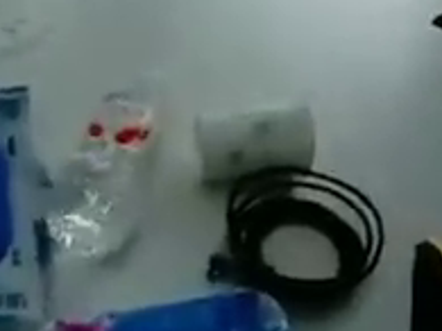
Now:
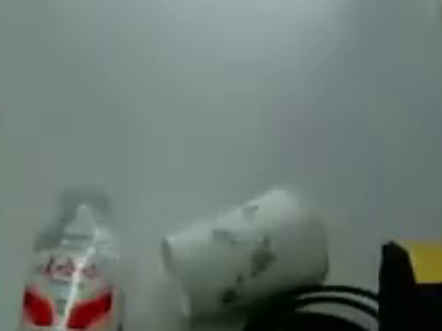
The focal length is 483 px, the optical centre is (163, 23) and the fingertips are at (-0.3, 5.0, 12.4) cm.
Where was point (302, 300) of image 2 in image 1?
[294, 182]
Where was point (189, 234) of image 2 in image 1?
[217, 114]
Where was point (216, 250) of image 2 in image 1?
[232, 123]
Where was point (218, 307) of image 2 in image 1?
[227, 167]
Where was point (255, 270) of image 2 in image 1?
[255, 136]
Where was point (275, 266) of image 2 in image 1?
[271, 136]
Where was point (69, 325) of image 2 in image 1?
[117, 143]
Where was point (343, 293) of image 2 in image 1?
[329, 183]
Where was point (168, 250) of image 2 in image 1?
[199, 123]
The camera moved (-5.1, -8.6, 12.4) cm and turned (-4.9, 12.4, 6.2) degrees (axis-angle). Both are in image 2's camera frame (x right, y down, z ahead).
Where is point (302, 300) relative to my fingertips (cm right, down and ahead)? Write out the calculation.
In image 1: (294, 182)
Lens distortion: too large to triangulate
Depth by eye ≈ 26.0 cm
Right of the camera ≈ 8.8 cm
Down from the camera ≈ 17.5 cm
Offset = (right, down, depth) - fingertips = (8.8, 17.5, 26.0) - (-0.3, 5.0, 12.4) = (9.1, 12.5, 13.6) cm
Would closing now pinch that exact spot? no
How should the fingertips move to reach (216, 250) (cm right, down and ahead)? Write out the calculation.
In image 1: (232, 123)
Lens distortion: too large to triangulate
Depth by eye ≈ 24.5 cm
Right of the camera ≈ 2.9 cm
Down from the camera ≈ 12.5 cm
Offset = (right, down, depth) - fingertips = (2.9, 12.5, 24.5) - (-0.3, 5.0, 12.4) = (3.2, 7.5, 12.1) cm
Would closing now pinch that exact spot? no
